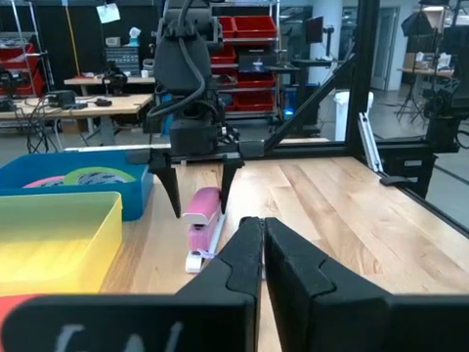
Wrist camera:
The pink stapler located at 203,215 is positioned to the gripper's left.
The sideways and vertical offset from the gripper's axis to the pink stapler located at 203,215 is 4.5 cm to the left and 9.8 cm down.
